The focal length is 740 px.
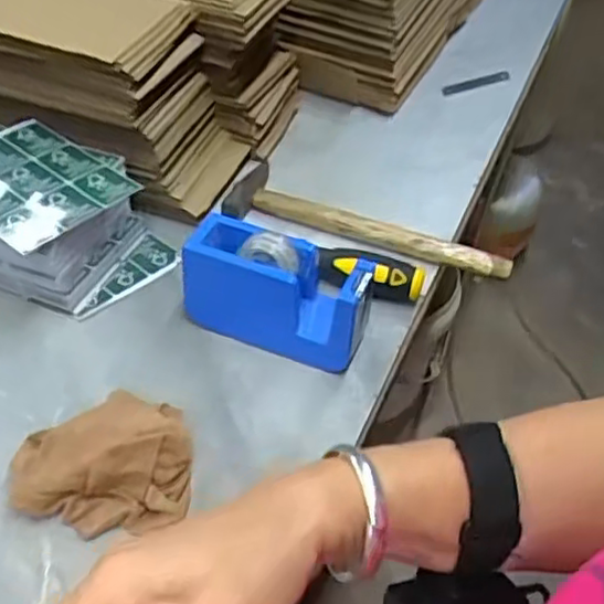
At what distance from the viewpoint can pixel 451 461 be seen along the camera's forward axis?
0.325 metres

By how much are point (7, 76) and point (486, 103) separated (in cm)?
49.5

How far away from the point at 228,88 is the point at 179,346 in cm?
24.9

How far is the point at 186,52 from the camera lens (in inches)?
24.82

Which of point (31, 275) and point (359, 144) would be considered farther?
point (359, 144)

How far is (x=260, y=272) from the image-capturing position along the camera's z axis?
49.4 centimetres

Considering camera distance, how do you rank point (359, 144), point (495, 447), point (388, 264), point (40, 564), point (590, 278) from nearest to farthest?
point (495, 447)
point (40, 564)
point (388, 264)
point (359, 144)
point (590, 278)

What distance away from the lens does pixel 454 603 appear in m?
0.331

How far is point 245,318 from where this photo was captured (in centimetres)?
53.1

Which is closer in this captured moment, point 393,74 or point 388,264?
point 388,264

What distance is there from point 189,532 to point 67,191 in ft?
1.060

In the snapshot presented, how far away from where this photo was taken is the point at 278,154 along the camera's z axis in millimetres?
709

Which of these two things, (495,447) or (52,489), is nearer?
(495,447)

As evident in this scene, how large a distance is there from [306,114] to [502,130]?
220 millimetres

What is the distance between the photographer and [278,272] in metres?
0.496

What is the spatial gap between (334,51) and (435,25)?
17.1cm

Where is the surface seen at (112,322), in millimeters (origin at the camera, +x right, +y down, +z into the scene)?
(-140, 16, 549)

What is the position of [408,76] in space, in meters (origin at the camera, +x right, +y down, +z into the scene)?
(0.113, -0.240, 0.788)

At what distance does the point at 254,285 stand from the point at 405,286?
0.433 ft

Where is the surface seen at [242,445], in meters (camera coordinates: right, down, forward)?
(-0.040, 0.096, 0.490)

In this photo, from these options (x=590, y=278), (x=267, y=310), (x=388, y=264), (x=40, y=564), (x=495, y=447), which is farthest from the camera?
(x=590, y=278)

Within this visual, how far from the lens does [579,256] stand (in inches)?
69.67

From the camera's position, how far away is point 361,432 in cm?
50.6
